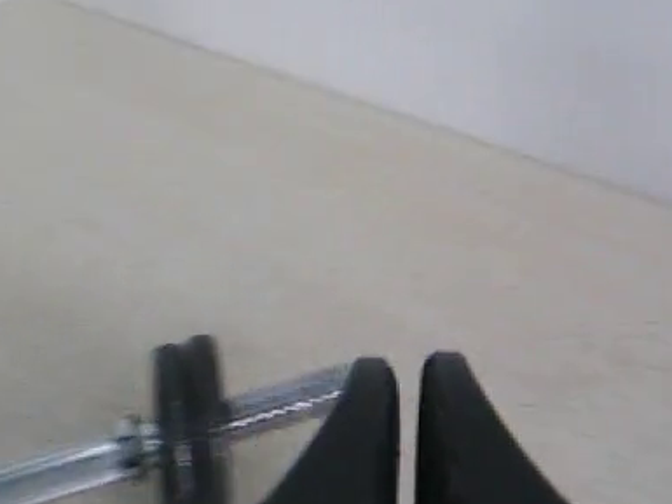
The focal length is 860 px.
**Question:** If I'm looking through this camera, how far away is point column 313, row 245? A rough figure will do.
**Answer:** Roughly 24 inches from the viewpoint.

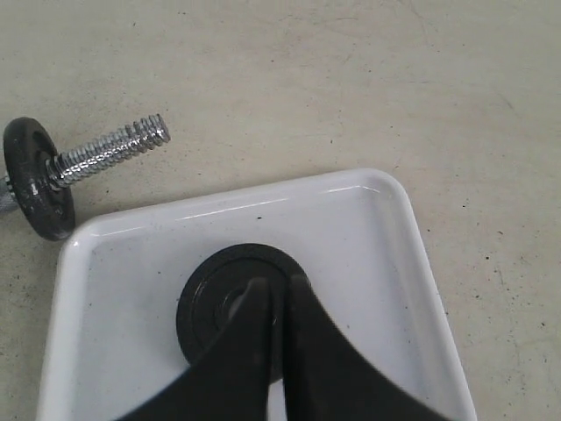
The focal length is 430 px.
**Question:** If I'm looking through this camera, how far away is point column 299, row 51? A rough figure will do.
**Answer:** Roughly 16 inches from the viewpoint.

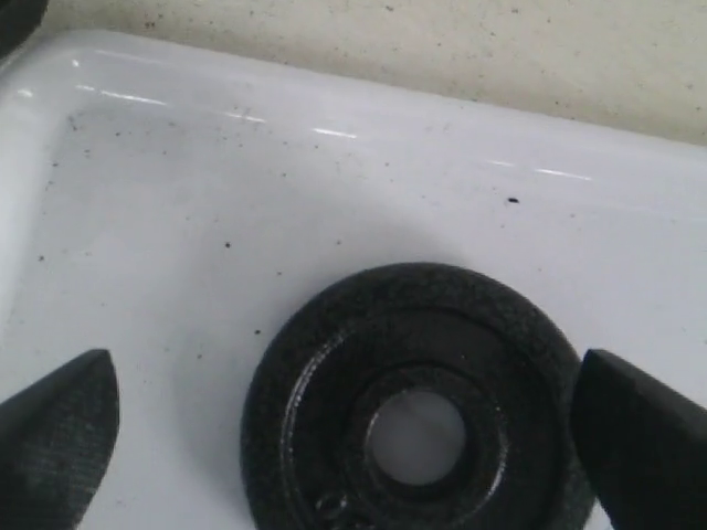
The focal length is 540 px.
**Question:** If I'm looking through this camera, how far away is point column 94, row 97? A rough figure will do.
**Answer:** Roughly 6 inches from the viewpoint.

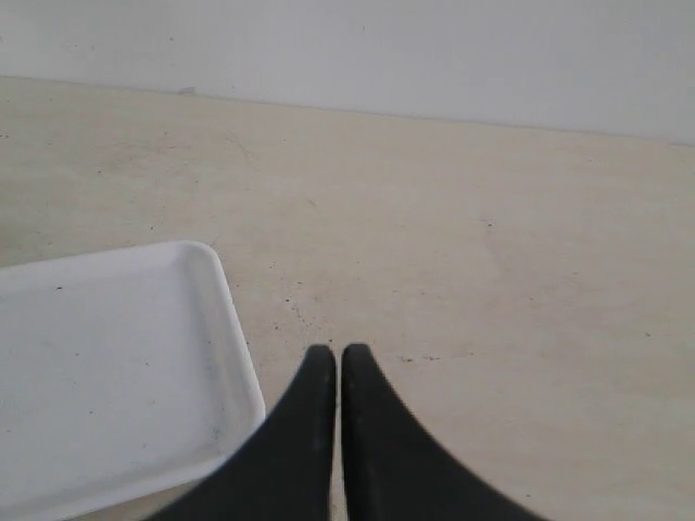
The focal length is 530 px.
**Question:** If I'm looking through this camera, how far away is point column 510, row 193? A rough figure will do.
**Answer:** Roughly 21 inches from the viewpoint.

